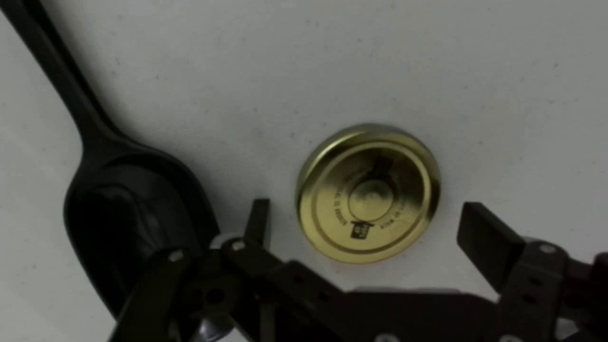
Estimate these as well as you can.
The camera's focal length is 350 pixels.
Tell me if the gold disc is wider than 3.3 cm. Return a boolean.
true
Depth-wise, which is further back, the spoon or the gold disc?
gold disc
